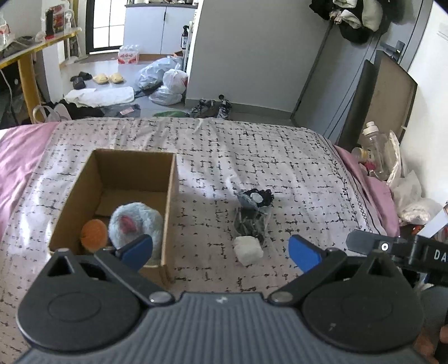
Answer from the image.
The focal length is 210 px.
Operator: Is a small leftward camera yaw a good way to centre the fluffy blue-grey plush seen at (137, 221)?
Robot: yes
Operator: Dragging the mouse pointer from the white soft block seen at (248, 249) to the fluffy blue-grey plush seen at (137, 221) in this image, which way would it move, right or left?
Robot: left
